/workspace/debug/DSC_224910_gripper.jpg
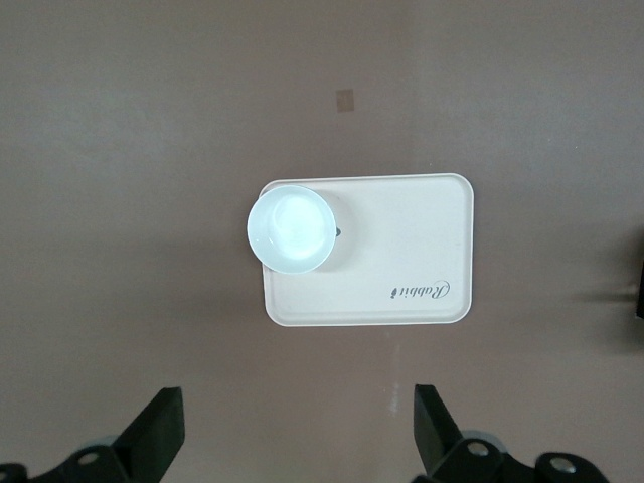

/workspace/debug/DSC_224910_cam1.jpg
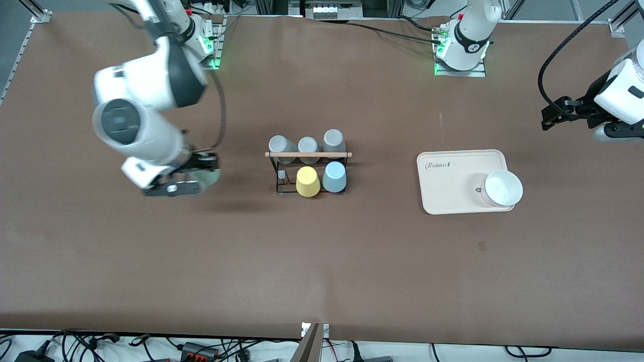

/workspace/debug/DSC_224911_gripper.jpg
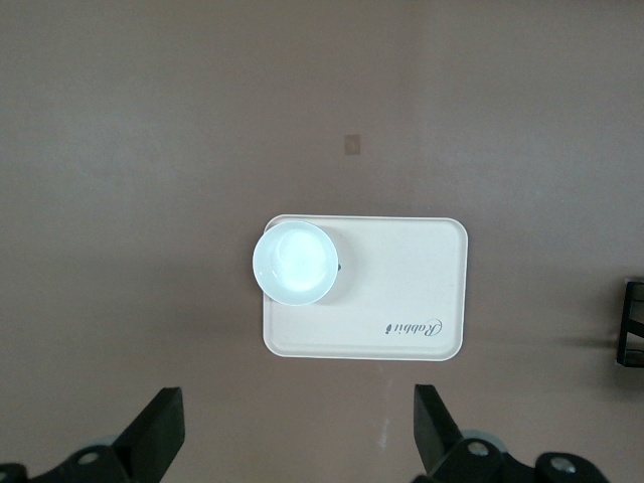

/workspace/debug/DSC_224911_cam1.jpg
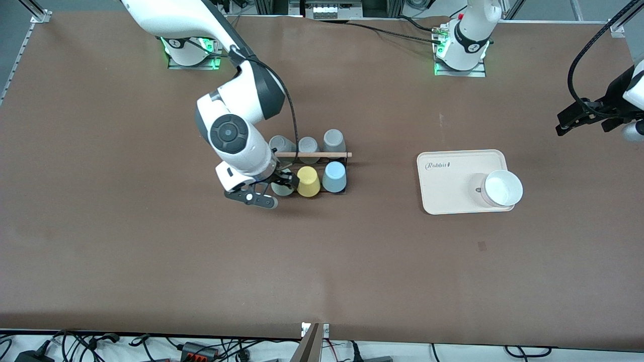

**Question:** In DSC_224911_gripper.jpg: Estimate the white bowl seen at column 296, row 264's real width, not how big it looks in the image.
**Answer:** 12 cm, roughly.

